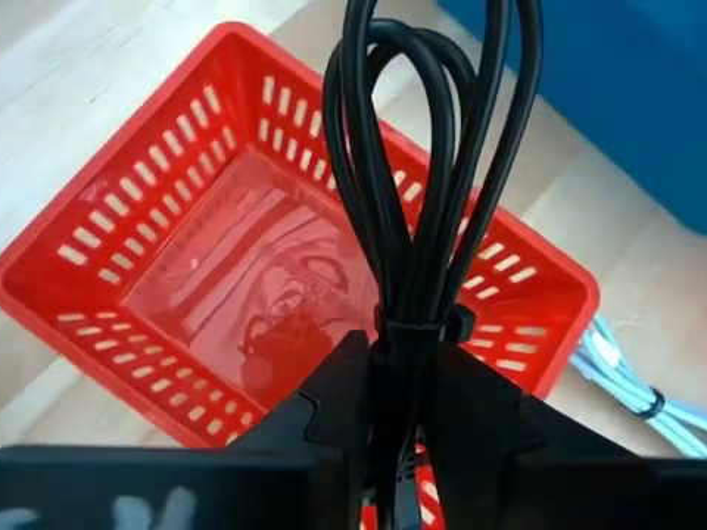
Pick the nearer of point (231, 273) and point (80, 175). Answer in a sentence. Point (80, 175) is closest.
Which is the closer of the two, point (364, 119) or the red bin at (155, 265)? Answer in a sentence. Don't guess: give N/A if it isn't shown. Point (364, 119) is closer.
